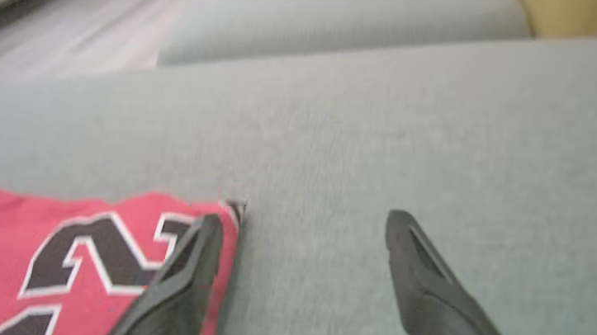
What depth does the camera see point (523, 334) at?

0.151 meters

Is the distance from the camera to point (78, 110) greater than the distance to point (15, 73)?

no

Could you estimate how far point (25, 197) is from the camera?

0.242 meters

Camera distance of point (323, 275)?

0.185 meters

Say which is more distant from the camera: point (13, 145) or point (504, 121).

point (13, 145)

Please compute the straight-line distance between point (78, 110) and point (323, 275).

0.307 meters

